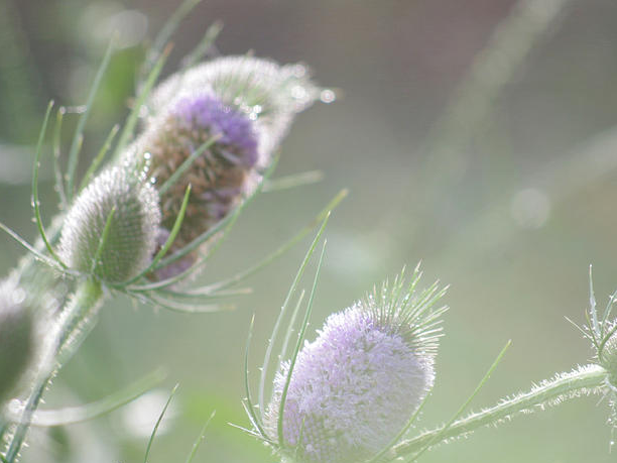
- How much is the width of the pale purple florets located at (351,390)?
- Roughly 4.4 centimeters
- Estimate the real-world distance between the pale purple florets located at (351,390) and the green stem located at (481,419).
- Roughly 3.6 centimeters
